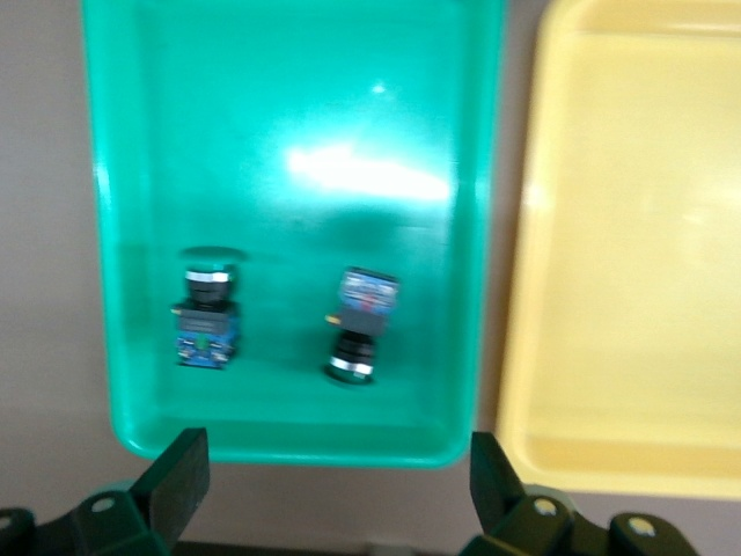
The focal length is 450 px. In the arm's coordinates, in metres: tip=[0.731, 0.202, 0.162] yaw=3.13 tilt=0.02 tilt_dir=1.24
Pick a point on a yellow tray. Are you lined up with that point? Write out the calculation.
Yellow tray: pixel (621, 388)
Where the gripper would land: (356, 342)
Offset right in the picture: about 0.197 m
Offset up in the picture: about -0.046 m
Picture right, in the arm's axes = (cos(yaw), sin(yaw)) = (cos(3.13), sin(3.13)) = (-1.000, 0.012)
Picture up, in the arm's axes = (-sin(yaw), cos(yaw)) = (-0.012, -1.000)
Move = offset right * picture right + offset up * picture up = 0.197 * (-1.000, 0.012) + (-0.046) * (-0.012, -1.000) = (-0.196, 0.048) m
Target = tip + move = (0.731, 0.202) + (-0.196, 0.048) = (0.535, 0.250) m
Length of the move = sqrt((-0.196)^2 + 0.048^2) = 0.202 m
Lined up (within 0.02 m)? 0.202 >= 0.02, so no
